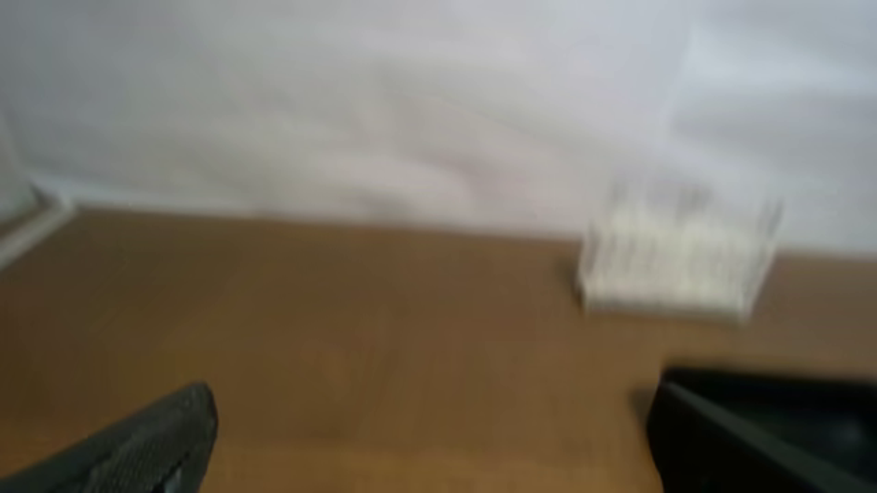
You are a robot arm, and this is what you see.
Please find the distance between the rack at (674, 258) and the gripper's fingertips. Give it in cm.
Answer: The gap is 43 cm.
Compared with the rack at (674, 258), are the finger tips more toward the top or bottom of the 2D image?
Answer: The finger tips are closer to the bottom edge than the rack at (674, 258).
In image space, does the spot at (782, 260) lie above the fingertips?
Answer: Yes.
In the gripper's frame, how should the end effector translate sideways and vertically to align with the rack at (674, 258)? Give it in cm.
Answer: Go 24 cm to the right and 13 cm down.
